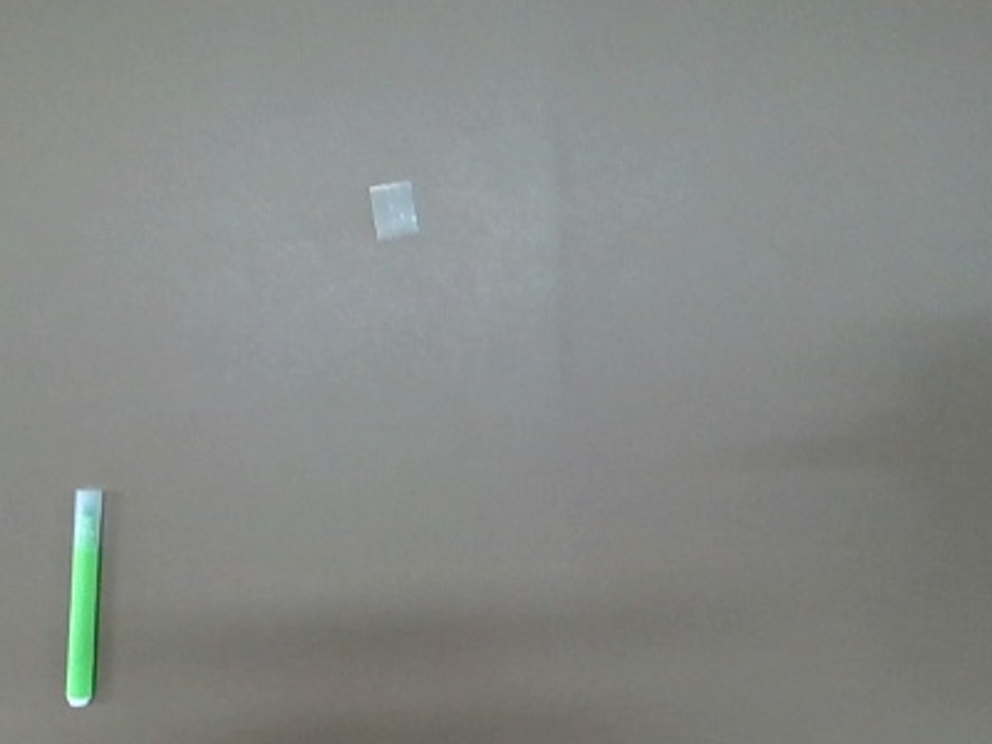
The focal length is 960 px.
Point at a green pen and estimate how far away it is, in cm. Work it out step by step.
Pixel: (80, 598)
Edge pixels: (80, 708), (89, 490)
Size in the image = √((89 − 80)² + (708 − 490)²) = 218 px
True size ≈ 13.4 cm
Depth = focal length × true size / size in the image = 960 × 13.4 / 218 = 59.0 cm
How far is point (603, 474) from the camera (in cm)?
55.9
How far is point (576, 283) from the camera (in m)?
0.549
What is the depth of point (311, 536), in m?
0.573
